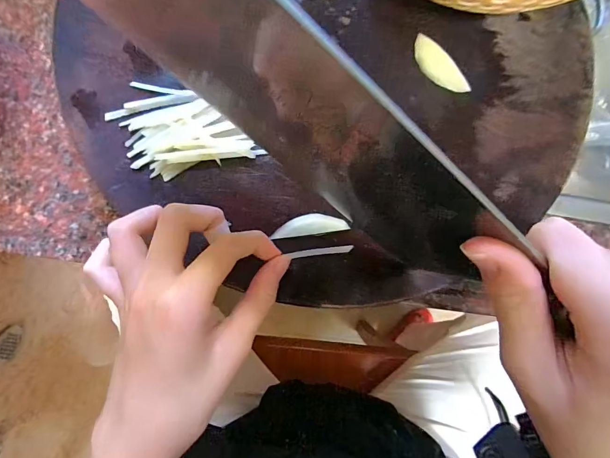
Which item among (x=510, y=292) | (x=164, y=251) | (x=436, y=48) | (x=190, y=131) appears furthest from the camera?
(x=436, y=48)

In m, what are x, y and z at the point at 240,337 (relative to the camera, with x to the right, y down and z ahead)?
(-0.033, 0.055, 0.180)

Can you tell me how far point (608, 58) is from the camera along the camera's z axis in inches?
14.50

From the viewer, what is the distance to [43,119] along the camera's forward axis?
251 mm

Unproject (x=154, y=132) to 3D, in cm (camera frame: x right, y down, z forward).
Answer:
(-8.9, -5.7, 20.8)

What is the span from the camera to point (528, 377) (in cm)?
12.7

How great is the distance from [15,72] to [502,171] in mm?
346

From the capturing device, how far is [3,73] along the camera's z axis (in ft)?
0.834

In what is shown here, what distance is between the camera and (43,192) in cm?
24.5

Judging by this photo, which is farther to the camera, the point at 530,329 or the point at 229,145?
the point at 229,145

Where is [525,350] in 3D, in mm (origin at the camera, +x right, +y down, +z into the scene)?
(76, 42, 126)

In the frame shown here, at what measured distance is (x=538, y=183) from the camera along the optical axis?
23.1cm

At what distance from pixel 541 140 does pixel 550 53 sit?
0.067 m

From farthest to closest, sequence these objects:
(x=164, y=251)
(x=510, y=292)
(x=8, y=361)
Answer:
(x=8, y=361)
(x=164, y=251)
(x=510, y=292)

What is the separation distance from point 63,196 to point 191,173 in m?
0.108

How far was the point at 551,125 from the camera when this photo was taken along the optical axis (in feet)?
0.778

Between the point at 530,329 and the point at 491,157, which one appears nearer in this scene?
the point at 530,329

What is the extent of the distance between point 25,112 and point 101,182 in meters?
0.107

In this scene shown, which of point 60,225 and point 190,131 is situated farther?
point 60,225

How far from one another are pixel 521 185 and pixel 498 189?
1.5cm

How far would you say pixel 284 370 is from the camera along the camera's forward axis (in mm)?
563

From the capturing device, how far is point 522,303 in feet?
0.400
